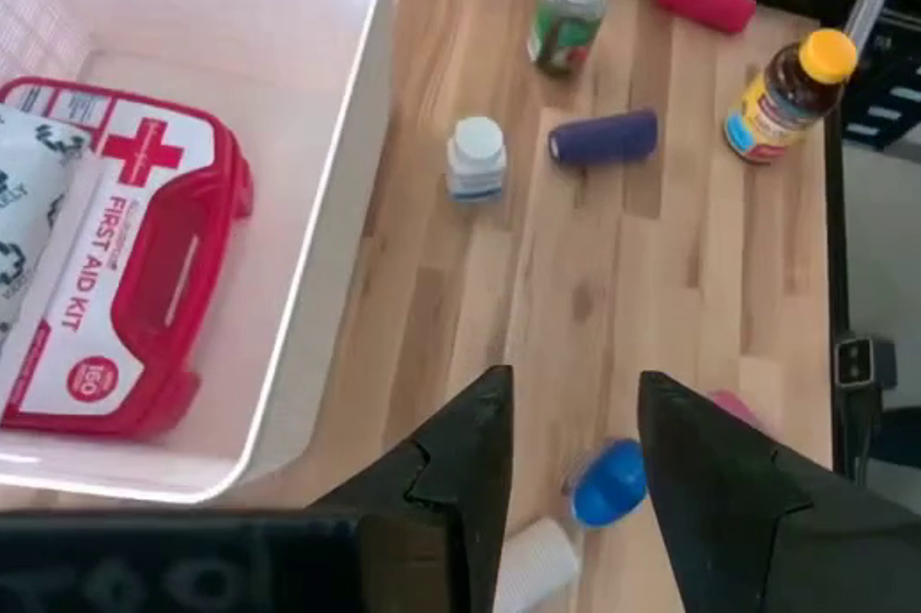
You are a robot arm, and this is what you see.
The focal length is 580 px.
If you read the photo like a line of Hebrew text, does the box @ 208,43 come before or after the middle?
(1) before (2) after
2

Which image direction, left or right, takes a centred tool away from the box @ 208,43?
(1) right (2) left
1

